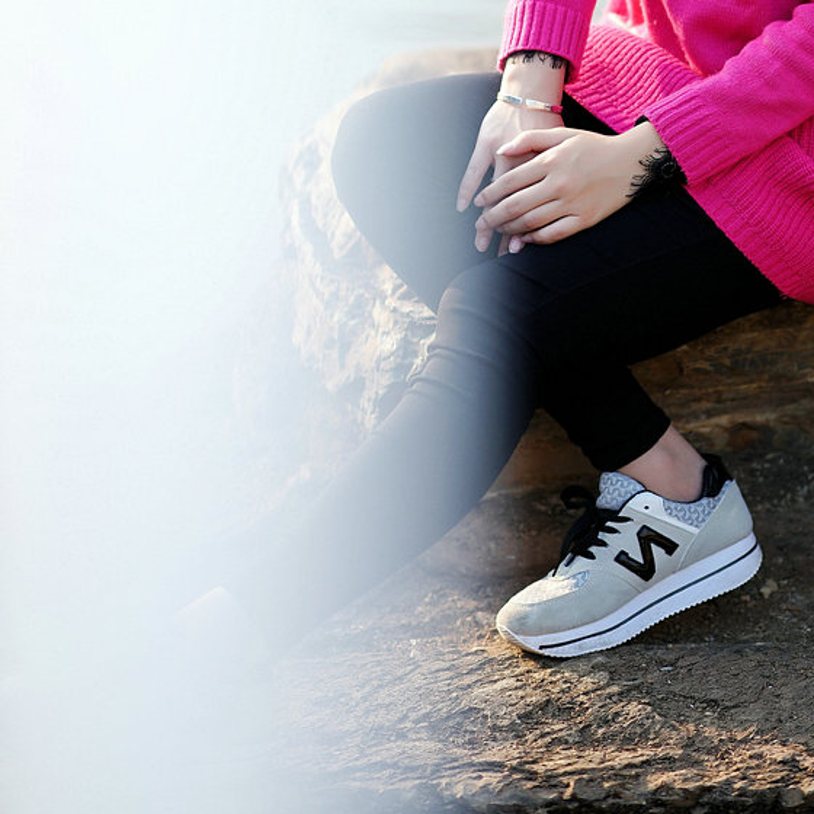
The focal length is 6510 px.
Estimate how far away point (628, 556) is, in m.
5.174
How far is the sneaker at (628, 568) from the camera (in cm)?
522.0
